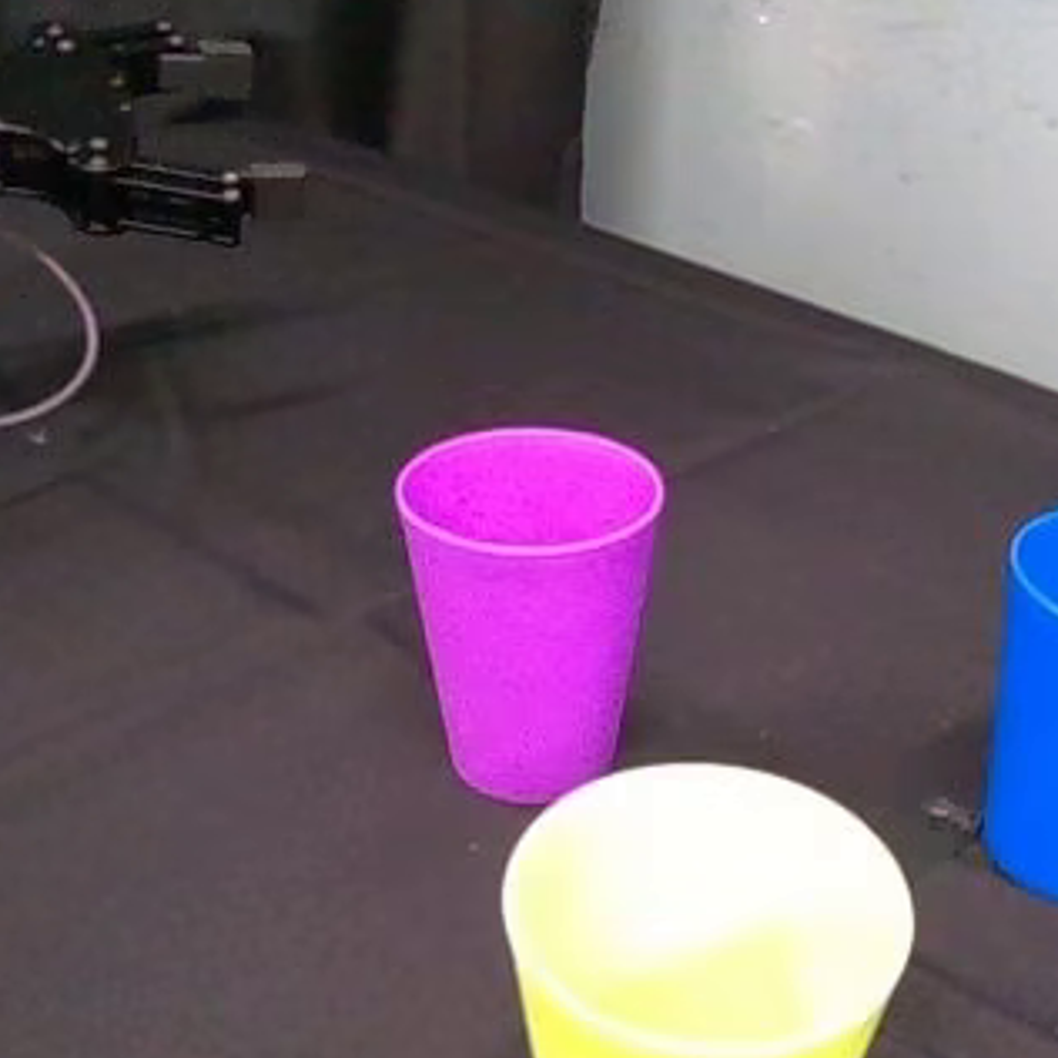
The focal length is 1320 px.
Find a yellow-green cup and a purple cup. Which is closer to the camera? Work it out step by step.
Yellow-green cup: pixel (708, 919), depth: about 23.9 cm
Purple cup: pixel (527, 701), depth: about 31.9 cm
Compare the depths: 23.9 < 31.9
Closer: yellow-green cup
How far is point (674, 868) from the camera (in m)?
0.234
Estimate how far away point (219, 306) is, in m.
0.626
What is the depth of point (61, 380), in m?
0.551
